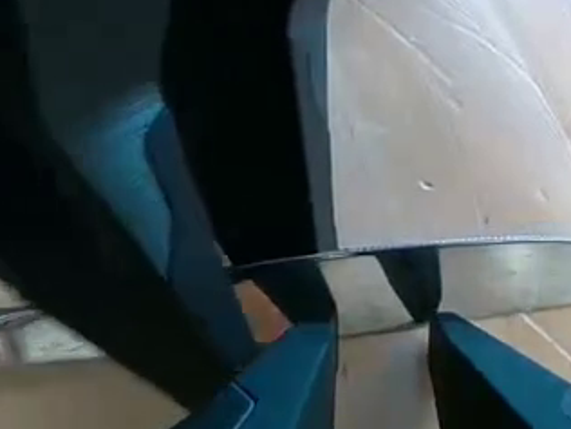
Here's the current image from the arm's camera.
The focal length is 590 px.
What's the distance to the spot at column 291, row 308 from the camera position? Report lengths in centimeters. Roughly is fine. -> 10
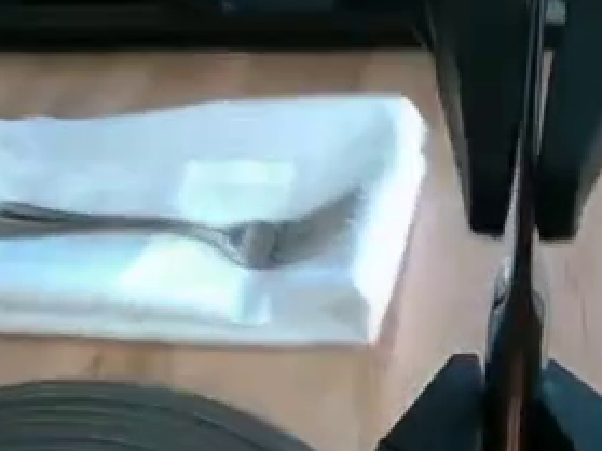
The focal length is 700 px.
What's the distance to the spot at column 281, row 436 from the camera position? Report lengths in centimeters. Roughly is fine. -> 25
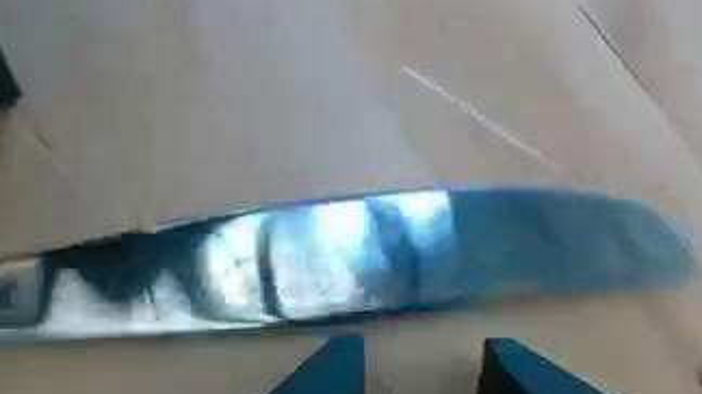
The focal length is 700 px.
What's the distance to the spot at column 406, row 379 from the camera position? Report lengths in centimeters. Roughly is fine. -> 10
